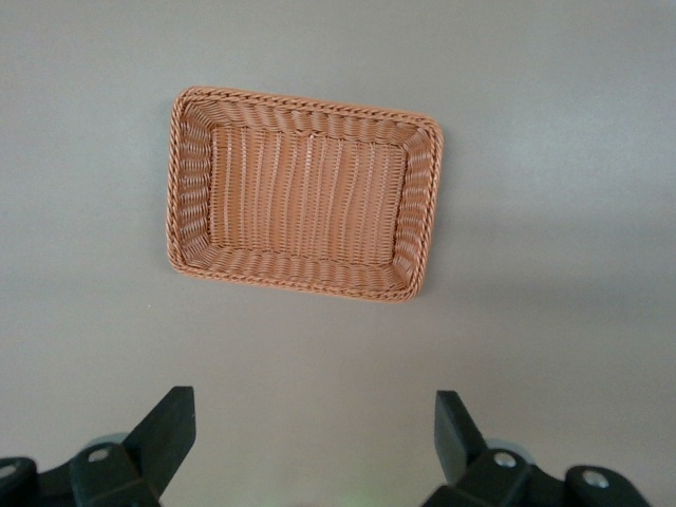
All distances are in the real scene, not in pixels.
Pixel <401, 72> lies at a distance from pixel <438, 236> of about 232 mm.
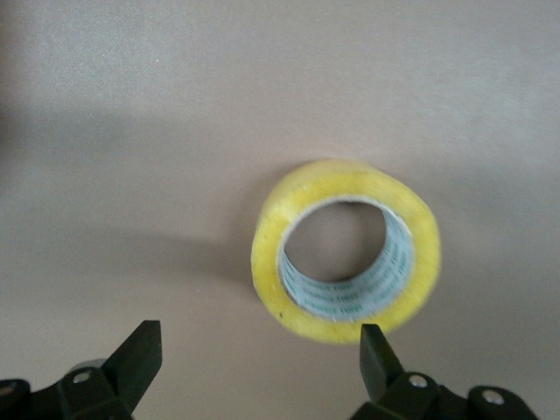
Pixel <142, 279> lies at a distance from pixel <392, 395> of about 204 mm.
